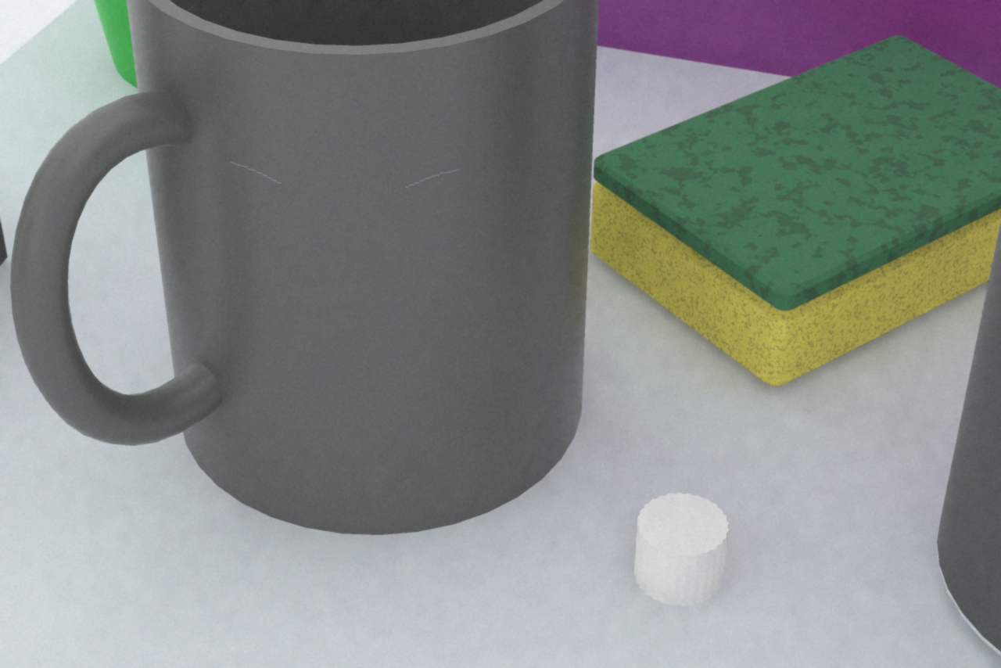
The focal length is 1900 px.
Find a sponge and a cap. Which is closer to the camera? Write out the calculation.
Sponge: at (812, 206), depth ≈ 42.5 cm
Cap: at (680, 549), depth ≈ 35.9 cm
Comparison: 35.9 < 42.5
Answer: cap
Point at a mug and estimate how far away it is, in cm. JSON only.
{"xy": [342, 250], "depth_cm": 33.8}
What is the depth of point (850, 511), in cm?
38.7
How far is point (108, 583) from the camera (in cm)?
36.9
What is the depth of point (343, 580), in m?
0.370
